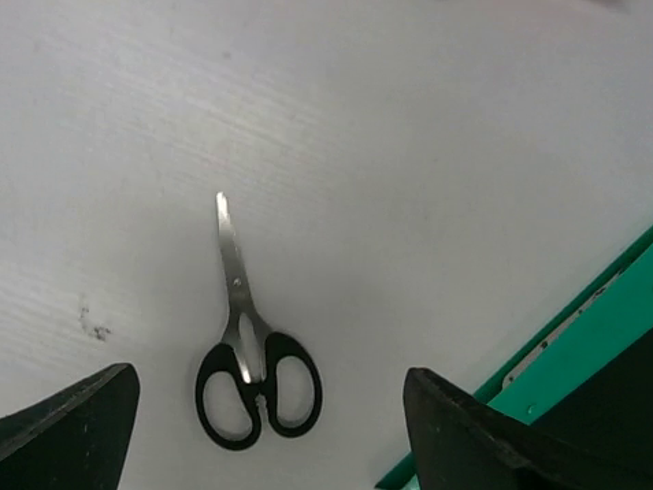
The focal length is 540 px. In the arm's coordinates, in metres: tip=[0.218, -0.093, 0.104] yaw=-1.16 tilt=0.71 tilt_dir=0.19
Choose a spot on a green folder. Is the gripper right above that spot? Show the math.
Green folder: at (597, 326)
Where the gripper would land: (241, 311)
Error right in the picture ~ 0.174 m
Error up in the picture ~ -0.011 m
Picture right, in the arm's axes = (cos(yaw), sin(yaw)) = (cos(-1.16), sin(-1.16)) = (0.399, -0.917)
Picture up, in the arm's axes = (-sin(yaw), cos(yaw)) = (0.917, 0.399)
Move = error right * picture right + error up * picture up = 0.174 * (0.399, -0.917) + (-0.011) * (0.917, 0.399) = (0.059, -0.164) m
Target = tip + move = (0.218, -0.093) + (0.059, -0.164) = (0.277, -0.257) m
Distance to move = sqrt(0.059**2 + (-0.164)**2) = 0.174 m
Lined up (within 0.02 m)? 0.174 >= 0.02, so no
